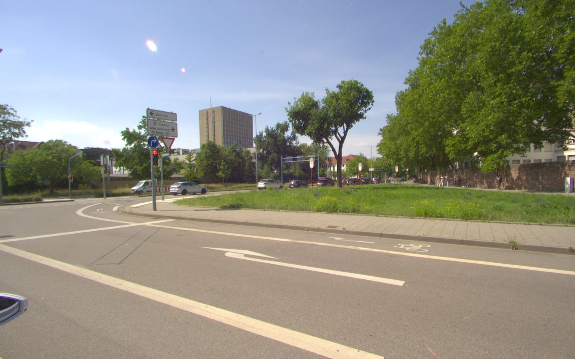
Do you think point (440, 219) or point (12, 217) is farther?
point (12, 217)

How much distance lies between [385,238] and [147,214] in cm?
1159

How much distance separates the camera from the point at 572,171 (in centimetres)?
2231

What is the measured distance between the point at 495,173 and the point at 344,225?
95.4 ft

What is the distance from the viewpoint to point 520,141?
84.2 ft

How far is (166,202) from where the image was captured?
20555 mm

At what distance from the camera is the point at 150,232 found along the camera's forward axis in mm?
9598

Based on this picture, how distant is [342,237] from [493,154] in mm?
30400

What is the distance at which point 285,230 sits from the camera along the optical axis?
32.1 feet

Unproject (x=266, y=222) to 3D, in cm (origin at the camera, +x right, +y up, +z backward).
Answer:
(-77, -132, -1071)

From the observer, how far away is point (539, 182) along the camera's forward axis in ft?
82.9

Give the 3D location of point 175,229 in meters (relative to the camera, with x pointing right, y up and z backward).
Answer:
(-3.85, -1.48, -10.08)

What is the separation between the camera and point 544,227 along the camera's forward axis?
8640 mm

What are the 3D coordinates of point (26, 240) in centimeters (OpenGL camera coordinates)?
(-727, -149, -818)

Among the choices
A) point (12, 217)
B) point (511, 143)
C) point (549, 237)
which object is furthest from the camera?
point (511, 143)

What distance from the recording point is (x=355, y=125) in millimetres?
30363

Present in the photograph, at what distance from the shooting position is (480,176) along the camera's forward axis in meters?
33.8

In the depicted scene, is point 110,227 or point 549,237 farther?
point 110,227

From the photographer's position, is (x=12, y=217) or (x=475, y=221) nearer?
(x=475, y=221)

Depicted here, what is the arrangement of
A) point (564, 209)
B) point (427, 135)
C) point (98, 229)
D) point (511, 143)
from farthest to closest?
point (427, 135) → point (511, 143) → point (564, 209) → point (98, 229)

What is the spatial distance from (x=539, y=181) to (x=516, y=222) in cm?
2174

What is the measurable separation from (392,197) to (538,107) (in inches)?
627

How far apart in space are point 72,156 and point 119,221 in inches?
1575
